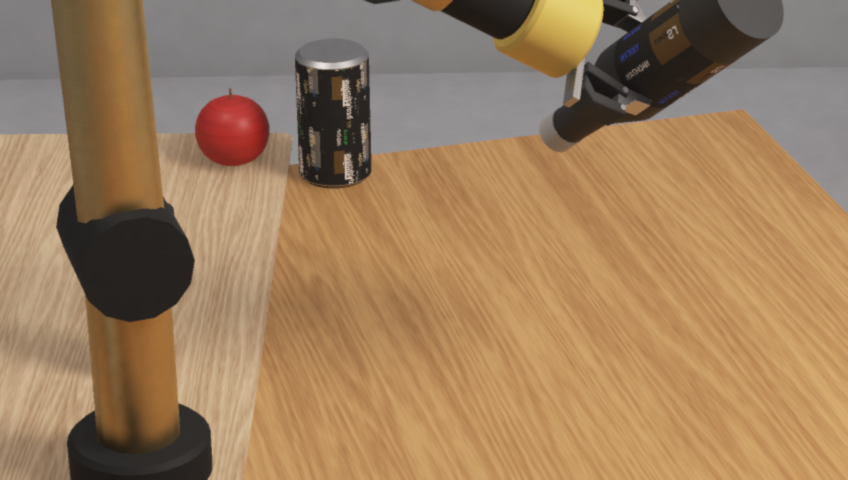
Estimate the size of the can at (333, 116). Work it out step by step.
Actual size ≈ 13.3 cm
Opposite edges: (331, 39), (336, 187)
Size in pixels = √((336 − 331)² + (187 − 39)²) = 148 px
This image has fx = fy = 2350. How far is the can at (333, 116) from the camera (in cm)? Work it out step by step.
Depth = focal length × actual size / size in pixels = 2350 × 13.3 / 148 = 211.2 cm
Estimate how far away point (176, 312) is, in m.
1.910
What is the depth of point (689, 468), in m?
1.694
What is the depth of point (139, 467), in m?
1.635
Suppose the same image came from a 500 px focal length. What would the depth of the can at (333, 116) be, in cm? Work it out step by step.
Depth = focal length × actual size / size in pixels = 500 × 13.3 / 148 = 44.9 cm
